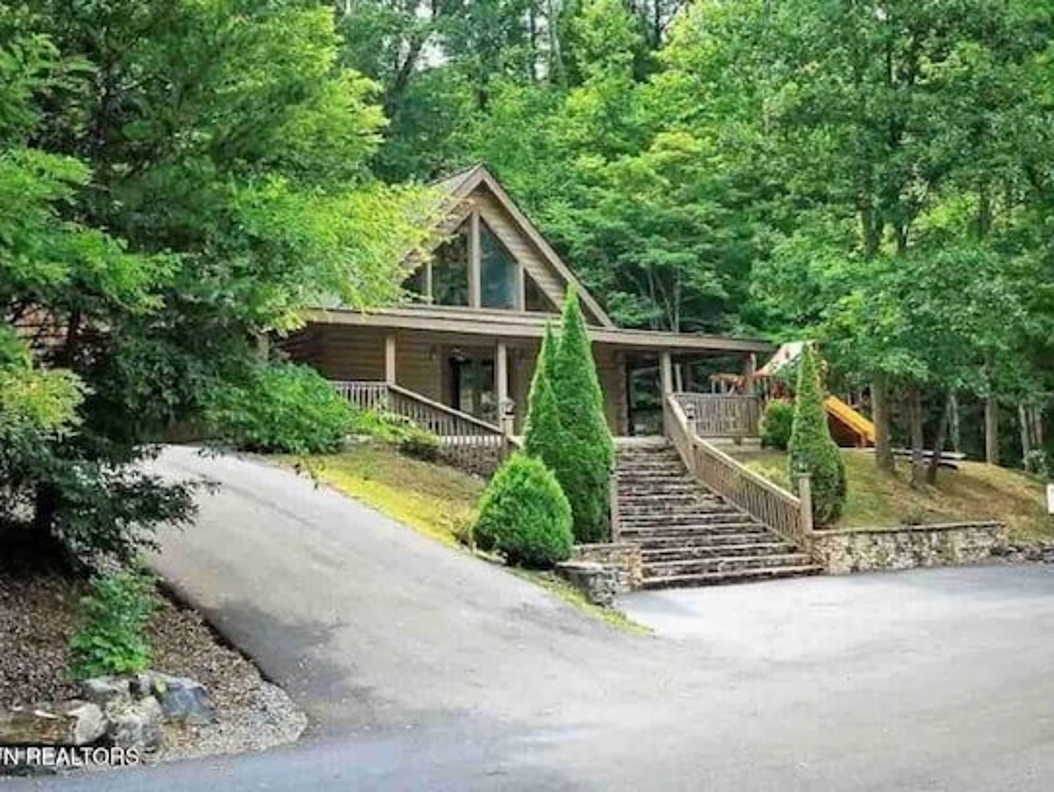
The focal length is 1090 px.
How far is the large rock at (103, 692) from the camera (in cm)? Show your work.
Edge pixels: (81, 694), (130, 689)
True size ≈ 29.3 cm
Apparent size = √((130 - 81)² + (694 - 689)²) = 49 px
Distance from the camera = focal length · true size / apparent size = 1090 · 29.3 / 49 = 651.8 cm
